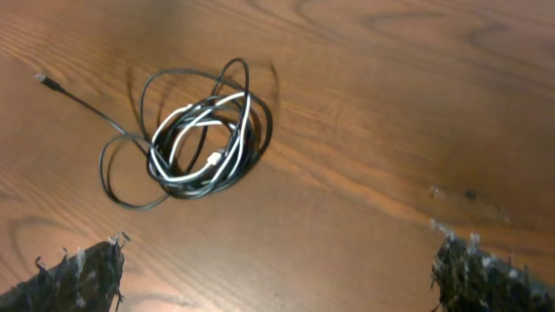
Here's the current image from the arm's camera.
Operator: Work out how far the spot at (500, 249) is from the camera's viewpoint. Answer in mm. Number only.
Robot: 323
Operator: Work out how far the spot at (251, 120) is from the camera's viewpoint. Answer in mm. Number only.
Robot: 421
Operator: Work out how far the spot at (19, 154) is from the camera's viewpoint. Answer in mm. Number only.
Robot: 468
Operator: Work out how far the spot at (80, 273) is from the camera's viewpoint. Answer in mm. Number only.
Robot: 80
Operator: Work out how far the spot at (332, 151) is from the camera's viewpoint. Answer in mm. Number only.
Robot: 388
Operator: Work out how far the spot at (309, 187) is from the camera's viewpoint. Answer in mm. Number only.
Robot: 377
